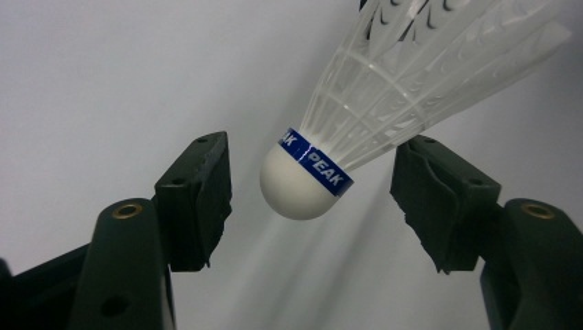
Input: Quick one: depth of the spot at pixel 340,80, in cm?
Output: 7.6 cm.
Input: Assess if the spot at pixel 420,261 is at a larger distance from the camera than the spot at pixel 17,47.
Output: No.
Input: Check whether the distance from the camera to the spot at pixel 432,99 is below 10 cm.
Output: Yes.
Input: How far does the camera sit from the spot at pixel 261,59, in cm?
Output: 21.2 cm.
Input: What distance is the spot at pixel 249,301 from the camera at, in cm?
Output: 15.5 cm.
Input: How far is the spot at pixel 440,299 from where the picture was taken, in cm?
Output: 15.2 cm.
